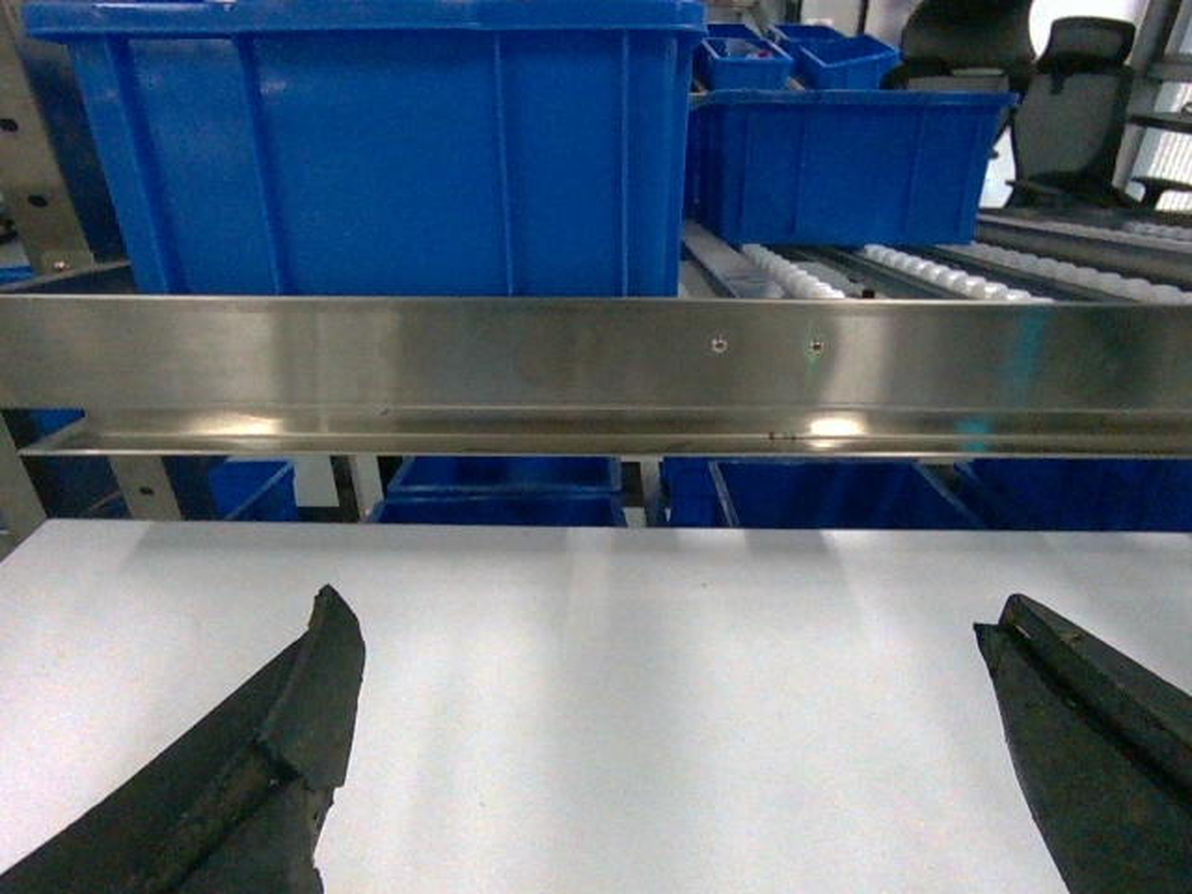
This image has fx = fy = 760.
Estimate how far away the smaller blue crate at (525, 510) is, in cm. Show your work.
Actual span ≈ 34.8 cm
Edge pixels: (373, 510), (623, 510)
Span in pixels = 623 - 373 = 250 px
Depth = focal length × actual span / span in pixels = 760 × 34.8 / 250 = 105.8 cm
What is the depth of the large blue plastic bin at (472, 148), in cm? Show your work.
Actual span ≈ 32.4 cm
Edge pixels: (99, 148), (682, 148)
Span in pixels = 682 - 99 = 583 px
Depth = focal length × actual span / span in pixels = 760 × 32.4 / 583 = 42.2 cm
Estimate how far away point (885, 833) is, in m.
0.349
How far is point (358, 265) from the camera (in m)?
0.438
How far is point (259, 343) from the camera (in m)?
0.441
